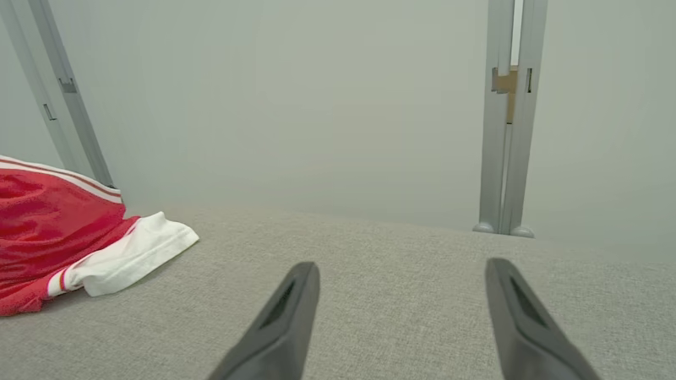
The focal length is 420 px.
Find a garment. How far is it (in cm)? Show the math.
Pixel: (7, 234)
Edges: (4, 315), (42, 165)
Size in the image = sqrt((42 - 4)^2 + (315 - 165)^2) = 155 px
Actual size: about 14.3 cm
Depth = focal length * actual size / size in the image = 420 * 14.3 / 155 = 38.7 cm
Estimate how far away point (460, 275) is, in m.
0.366
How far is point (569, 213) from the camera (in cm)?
68.9
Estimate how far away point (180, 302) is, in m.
0.354
